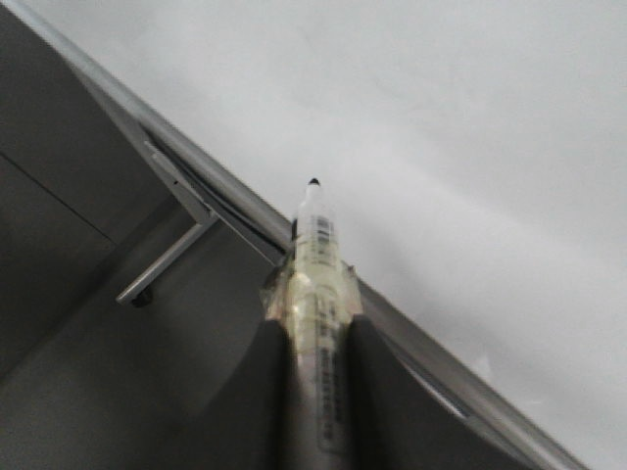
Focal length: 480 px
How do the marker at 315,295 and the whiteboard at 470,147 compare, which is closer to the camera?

marker

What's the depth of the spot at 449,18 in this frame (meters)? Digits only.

0.213

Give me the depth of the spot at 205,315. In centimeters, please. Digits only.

119.3

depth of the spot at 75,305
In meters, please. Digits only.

1.226

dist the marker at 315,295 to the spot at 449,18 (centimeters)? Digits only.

15.8

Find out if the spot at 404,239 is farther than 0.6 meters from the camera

no

